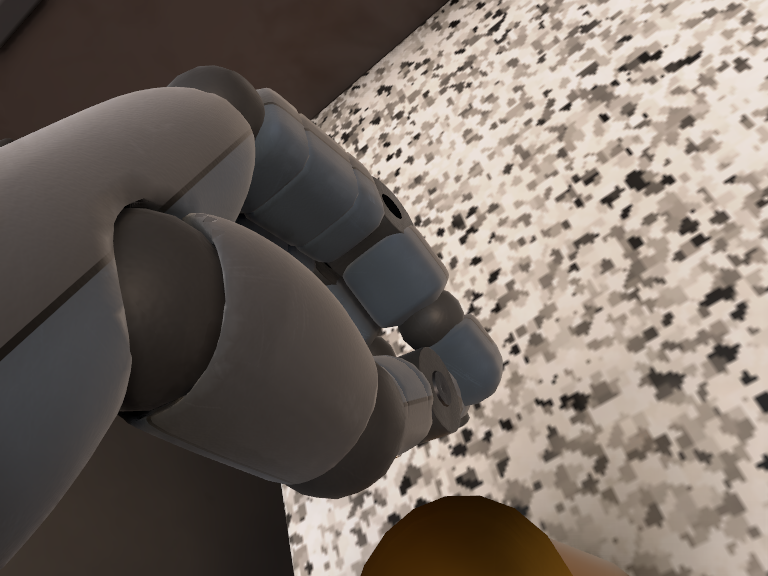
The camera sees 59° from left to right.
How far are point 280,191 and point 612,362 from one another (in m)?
0.123

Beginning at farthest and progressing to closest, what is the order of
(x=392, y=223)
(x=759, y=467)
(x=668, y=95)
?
(x=668, y=95) → (x=759, y=467) → (x=392, y=223)

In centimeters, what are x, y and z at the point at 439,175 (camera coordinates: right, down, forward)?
(2.3, -4.7, 28.3)

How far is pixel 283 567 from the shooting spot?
113.1 cm

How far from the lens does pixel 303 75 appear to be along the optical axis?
0.344 m

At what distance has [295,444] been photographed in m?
0.086

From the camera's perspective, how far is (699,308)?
0.630 feet

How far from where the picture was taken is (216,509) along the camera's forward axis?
1.085m

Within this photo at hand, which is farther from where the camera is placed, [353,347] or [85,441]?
[353,347]

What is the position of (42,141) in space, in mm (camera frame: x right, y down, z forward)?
(-38, -16, 75)

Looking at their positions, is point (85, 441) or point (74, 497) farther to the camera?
point (74, 497)

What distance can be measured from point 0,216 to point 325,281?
0.289 feet

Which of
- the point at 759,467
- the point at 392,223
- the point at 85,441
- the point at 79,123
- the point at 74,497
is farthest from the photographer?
the point at 74,497

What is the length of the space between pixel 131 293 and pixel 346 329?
1.20 inches

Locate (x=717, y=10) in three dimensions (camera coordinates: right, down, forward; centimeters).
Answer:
(11.5, -9.5, 23.3)

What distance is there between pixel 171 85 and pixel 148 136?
0.034 metres

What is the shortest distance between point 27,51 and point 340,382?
0.291m

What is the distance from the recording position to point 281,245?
135 millimetres

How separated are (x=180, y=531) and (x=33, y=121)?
816mm

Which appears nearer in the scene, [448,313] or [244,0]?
[448,313]

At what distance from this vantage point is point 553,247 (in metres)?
0.232

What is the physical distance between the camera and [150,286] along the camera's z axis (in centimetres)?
6.9

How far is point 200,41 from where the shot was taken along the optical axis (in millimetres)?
319
